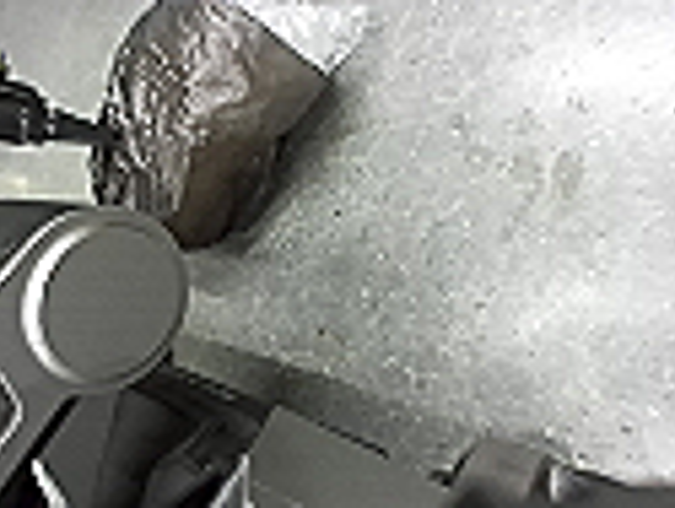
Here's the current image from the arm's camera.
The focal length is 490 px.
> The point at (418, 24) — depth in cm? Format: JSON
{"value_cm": 56.7}
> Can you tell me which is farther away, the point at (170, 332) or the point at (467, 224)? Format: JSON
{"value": "point at (467, 224)"}
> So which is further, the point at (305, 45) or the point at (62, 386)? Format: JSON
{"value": "point at (305, 45)"}
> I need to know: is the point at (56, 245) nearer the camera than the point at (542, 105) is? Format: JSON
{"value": true}
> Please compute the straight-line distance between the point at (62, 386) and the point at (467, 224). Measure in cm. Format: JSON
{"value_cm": 38.6}
